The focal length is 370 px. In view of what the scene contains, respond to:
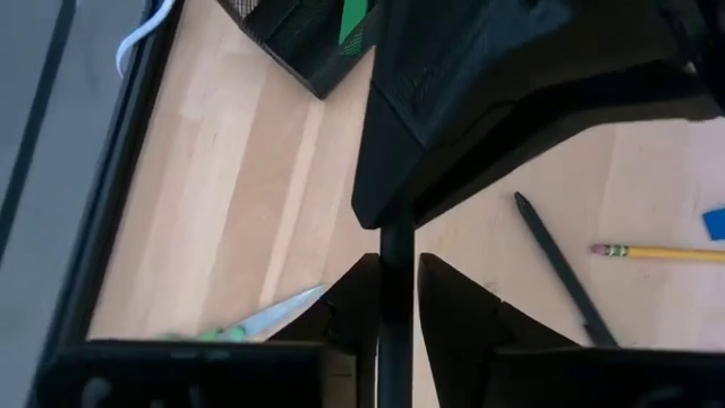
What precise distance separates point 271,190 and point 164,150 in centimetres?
10.9

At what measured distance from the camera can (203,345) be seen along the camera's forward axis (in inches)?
1.40

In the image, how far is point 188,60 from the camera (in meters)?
0.33

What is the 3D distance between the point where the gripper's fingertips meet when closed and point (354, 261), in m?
0.18

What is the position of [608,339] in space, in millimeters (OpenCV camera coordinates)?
(166, 90, 248)

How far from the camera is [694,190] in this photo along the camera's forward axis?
0.25 m

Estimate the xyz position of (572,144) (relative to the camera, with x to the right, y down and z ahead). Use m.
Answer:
(0.153, -0.047, 0.270)

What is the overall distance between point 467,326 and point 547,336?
0.52 inches

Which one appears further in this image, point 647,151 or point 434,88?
point 647,151

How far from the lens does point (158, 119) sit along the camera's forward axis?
1.077 feet

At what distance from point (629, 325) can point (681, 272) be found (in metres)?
0.05

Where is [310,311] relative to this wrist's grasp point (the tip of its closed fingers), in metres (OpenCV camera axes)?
(-0.020, 0.000, -0.041)

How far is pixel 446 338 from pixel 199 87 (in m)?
0.33

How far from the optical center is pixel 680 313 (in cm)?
24.6

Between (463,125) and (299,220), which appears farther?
(299,220)

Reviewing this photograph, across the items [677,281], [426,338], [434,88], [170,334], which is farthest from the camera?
[170,334]

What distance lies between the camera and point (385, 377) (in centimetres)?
9.3

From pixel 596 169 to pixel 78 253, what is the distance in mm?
417

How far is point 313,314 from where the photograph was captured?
0.222 ft

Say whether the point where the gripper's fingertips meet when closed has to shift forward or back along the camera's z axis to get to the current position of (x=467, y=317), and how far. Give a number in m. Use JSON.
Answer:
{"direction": "back", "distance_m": 0.042}

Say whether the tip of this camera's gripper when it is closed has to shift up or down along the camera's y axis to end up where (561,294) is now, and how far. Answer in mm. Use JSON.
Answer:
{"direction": "down", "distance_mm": 42}

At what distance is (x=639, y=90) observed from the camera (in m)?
0.07

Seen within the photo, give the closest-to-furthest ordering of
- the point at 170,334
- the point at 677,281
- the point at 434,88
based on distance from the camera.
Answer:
the point at 434,88 < the point at 677,281 < the point at 170,334

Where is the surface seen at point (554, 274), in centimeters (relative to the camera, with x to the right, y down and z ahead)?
(13.5, 4.8, 26.2)

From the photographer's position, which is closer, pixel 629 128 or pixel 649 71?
pixel 649 71

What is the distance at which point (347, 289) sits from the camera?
0.261 ft

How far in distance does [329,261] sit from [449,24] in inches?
9.49
